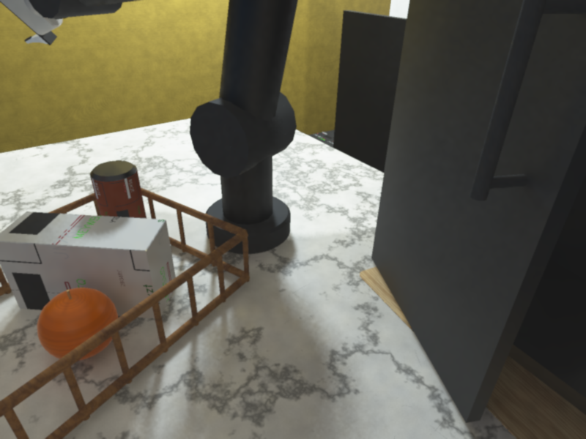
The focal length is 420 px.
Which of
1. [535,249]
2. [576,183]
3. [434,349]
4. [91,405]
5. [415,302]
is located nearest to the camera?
[576,183]

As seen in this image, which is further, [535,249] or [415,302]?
[415,302]

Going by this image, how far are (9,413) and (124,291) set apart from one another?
16.6cm

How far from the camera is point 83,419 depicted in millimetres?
363

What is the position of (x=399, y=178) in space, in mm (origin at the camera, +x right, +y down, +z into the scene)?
(118, -45, 463)

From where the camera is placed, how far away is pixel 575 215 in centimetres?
51.0

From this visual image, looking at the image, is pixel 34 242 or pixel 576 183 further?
pixel 34 242

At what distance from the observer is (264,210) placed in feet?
1.909

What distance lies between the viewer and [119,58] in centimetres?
243.6

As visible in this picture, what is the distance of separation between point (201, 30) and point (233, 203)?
2.386 m

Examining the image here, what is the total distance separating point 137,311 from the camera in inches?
14.94

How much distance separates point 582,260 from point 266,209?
40.7 centimetres

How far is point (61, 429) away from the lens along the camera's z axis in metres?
0.350

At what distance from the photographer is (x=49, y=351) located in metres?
0.396

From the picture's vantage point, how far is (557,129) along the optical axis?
24.4 cm

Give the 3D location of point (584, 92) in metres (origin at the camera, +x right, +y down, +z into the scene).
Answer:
(0.157, -0.068, 0.225)

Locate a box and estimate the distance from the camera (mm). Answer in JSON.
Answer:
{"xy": [86, 258], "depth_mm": 435}

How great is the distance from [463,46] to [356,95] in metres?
0.970
